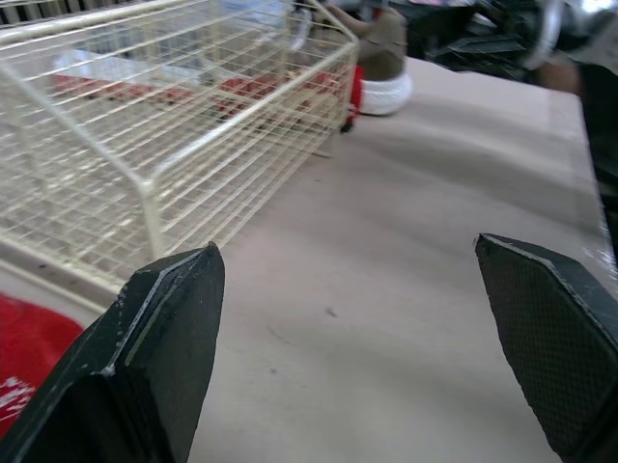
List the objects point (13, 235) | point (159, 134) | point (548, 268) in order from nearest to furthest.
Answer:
point (548, 268), point (13, 235), point (159, 134)

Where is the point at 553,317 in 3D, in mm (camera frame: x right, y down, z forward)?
(44, 17, 68)

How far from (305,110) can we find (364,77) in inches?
4.76

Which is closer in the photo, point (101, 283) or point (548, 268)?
point (548, 268)

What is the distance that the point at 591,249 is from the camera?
308 millimetres

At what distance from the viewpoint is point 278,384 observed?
190 millimetres

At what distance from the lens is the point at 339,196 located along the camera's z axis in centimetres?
32.9

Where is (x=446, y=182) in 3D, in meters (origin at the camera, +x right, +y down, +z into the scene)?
(0.129, -0.042, 0.364)

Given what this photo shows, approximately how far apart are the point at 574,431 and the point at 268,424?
0.460 ft

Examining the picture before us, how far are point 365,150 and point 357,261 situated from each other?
0.548 feet

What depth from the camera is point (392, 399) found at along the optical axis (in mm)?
187

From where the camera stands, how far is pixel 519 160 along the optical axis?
0.417 m

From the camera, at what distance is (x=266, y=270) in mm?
252

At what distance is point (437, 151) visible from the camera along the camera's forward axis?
16.26 inches

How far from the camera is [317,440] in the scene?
171 millimetres

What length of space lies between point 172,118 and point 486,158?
1.104 ft

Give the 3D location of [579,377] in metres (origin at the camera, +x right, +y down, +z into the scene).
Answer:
(0.044, 0.025, 0.062)

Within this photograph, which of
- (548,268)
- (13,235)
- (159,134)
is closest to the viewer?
(548,268)

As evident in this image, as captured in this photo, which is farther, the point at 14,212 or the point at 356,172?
the point at 356,172

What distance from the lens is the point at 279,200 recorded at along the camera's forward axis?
0.315 meters

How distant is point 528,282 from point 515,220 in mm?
285

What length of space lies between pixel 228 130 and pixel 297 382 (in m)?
0.150
